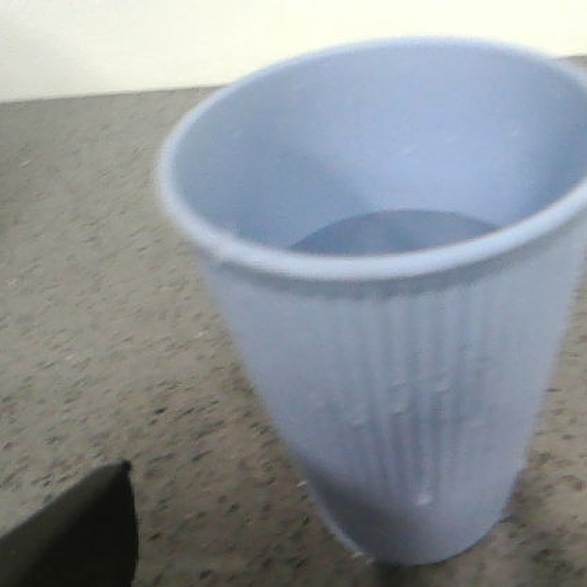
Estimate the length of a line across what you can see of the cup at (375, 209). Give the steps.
Physical span ~ 10.0 cm
Opposite edges: (293, 460), (431, 39)
Span in the image = sqrt((431 - 293)**2 + (460 - 39)**2) = 443 px
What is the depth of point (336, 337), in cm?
10.7
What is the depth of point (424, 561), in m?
0.17
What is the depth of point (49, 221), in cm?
32.1
